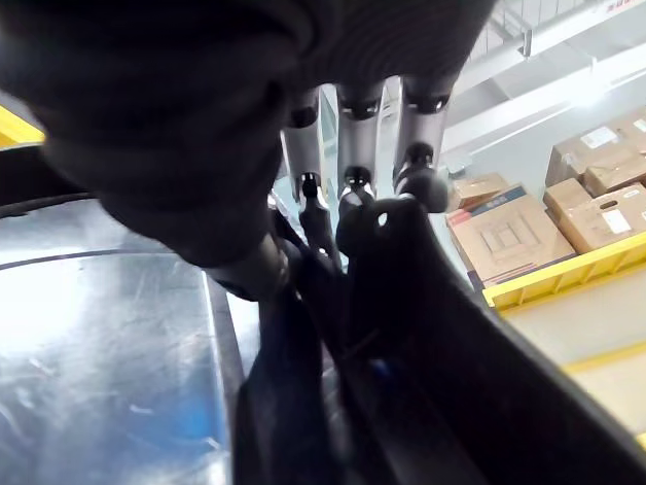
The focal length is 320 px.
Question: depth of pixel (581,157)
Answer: 140.2 cm

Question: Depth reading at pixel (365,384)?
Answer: 10.2 cm

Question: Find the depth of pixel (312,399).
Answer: 11.9 cm

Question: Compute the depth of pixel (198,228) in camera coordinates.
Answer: 7.9 cm

